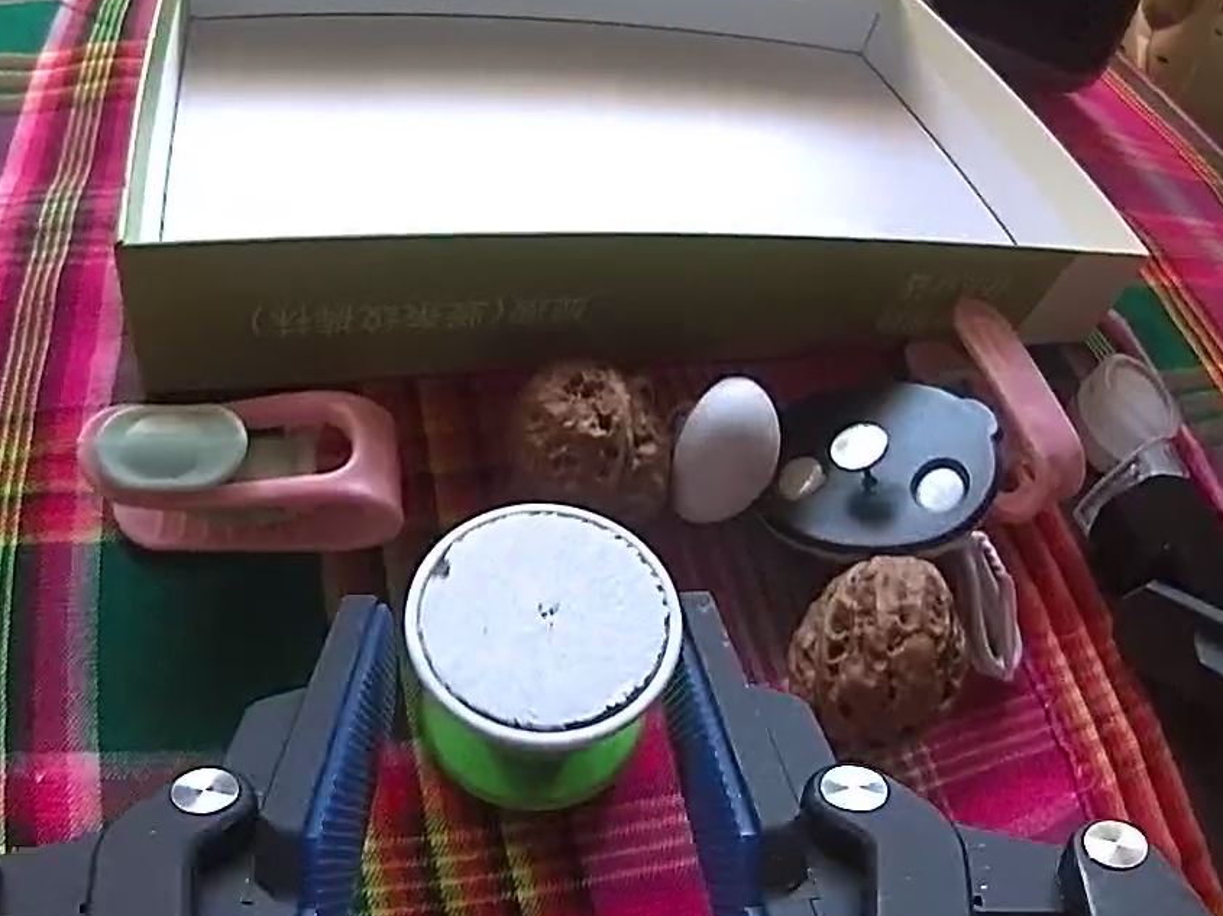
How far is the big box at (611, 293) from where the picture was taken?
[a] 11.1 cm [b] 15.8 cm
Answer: b
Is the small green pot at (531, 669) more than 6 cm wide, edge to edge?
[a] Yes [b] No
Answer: b
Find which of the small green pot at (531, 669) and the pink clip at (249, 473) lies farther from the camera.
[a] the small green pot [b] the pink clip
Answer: b
